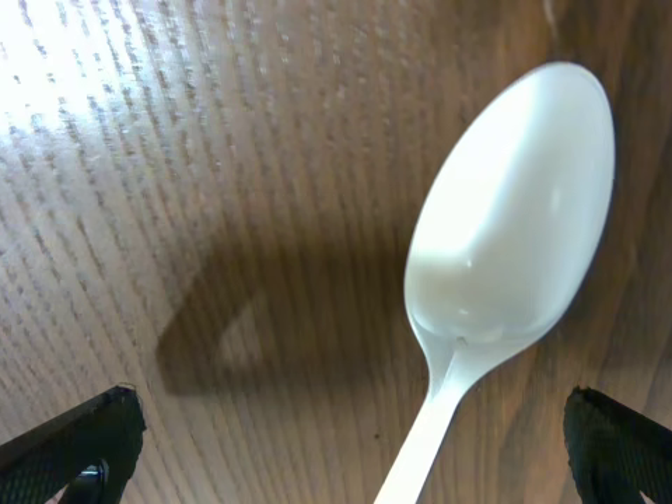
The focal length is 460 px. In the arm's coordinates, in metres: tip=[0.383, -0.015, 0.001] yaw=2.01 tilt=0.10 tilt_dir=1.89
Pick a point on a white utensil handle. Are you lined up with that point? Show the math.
White utensil handle: pixel (408, 482)
Going straight down, the gripper lands at: (338, 375)
Offset right in the picture ~ 0.019 m
Offset up in the picture ~ -0.038 m
Picture right, in the arm's axes = (cos(yaw), sin(yaw)) = (cos(2.01), sin(2.01)) = (-0.425, 0.905)
Picture up, in the arm's axes = (-sin(yaw), cos(yaw)) = (-0.905, -0.425)
Move = offset right * picture right + offset up * picture up = 0.019 * (-0.425, 0.905) + (-0.038) * (-0.905, -0.425) = (0.026, 0.033) m
Target = tip + move = (0.383, -0.015) + (0.026, 0.033) = (0.409, 0.018) m
Length of the move = sqrt(0.026**2 + 0.033**2) = 0.042 m
Lined up (within 0.02 m)? 0.042 >= 0.02, so no
